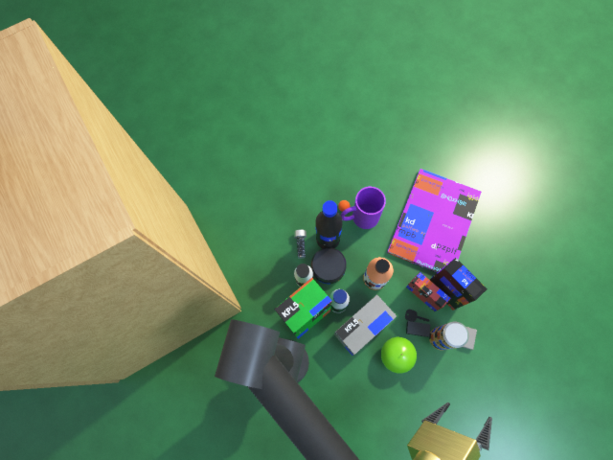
**What's the difference between how far the mug near (369,204) is and how far the box near (305,308) is from the camera (mm)? Number only.**
244

**Distance from camera: which is greater, the spot at pixel (351,453) or the spot at pixel (308,365)?**
spot at pixel (308,365)

**Give me the direct distance from the mug near (369,204) to the spot at pixel (153,225). (Unit: mm) Number only.**
685

**Of the two, the spot at pixel (153,225) and the can near (449,335), which is closest to the camera?**
spot at pixel (153,225)

**Checking: how far is the spot at pixel (451,204) from my camera right now (mm)? Number only.**
1139

**From where this photo was taken, how far away is the bottle near (329,226) (mm)? Number only.**
977

